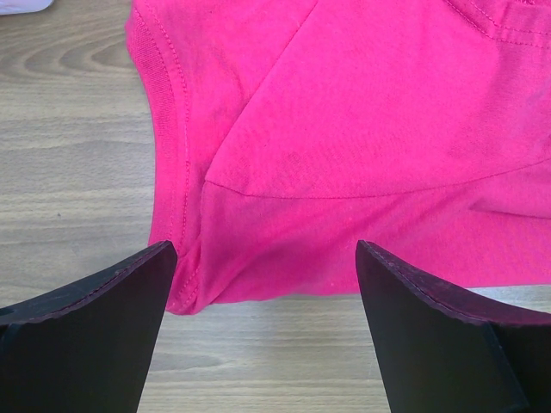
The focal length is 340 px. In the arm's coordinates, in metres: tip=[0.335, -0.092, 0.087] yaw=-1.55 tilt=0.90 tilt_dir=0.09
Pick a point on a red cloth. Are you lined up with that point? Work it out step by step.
Red cloth: at (322, 125)
Where the gripper would land if it went straight down: (278, 237)
Gap right in the picture ≈ 0.028 m
Gap up in the picture ≈ 0.070 m
Picture right, in the arm's axes = (cos(yaw), sin(yaw)) = (cos(-1.55), sin(-1.55)) = (0.021, -1.000)
Picture up, in the arm's axes = (-sin(yaw), cos(yaw)) = (1.000, 0.021)
Move = gap right × picture right + gap up × picture up = 0.028 × (0.021, -1.000) + 0.070 × (1.000, 0.021) = (0.071, -0.027) m
Target = tip + move = (0.335, -0.092) + (0.071, -0.027) = (0.406, -0.119) m
Distance to move = √(0.071² + (-0.027)²) = 0.076 m
Lined up (within 0.02 m)? 0.076 ≥ 0.02, so no
